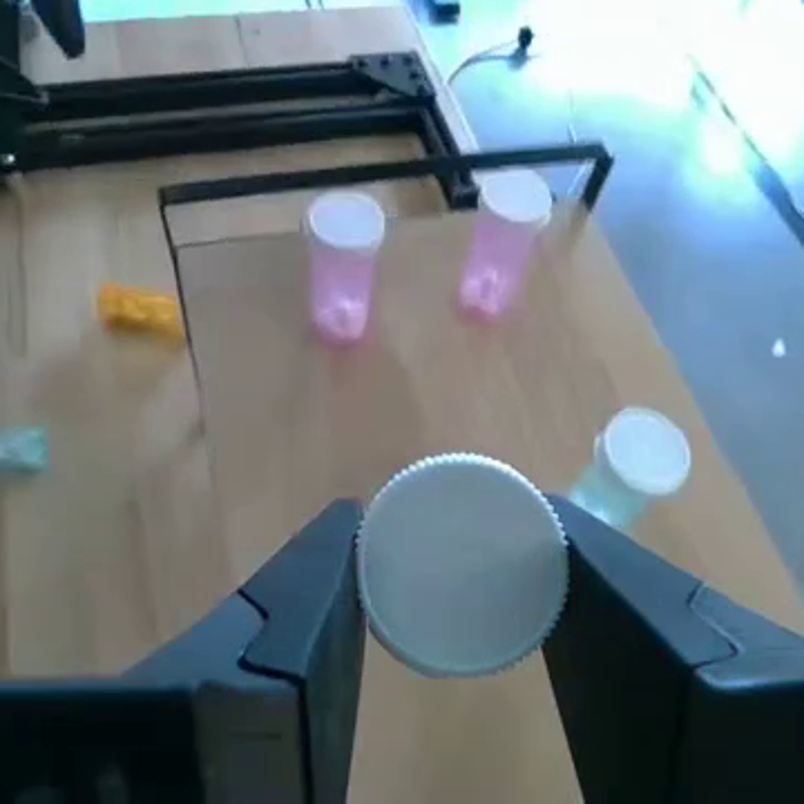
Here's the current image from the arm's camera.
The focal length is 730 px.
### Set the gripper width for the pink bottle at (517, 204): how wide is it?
23 mm.

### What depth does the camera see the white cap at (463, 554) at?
89 mm.

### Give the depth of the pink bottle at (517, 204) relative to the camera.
263 mm.

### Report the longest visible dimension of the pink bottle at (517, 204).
62 mm.

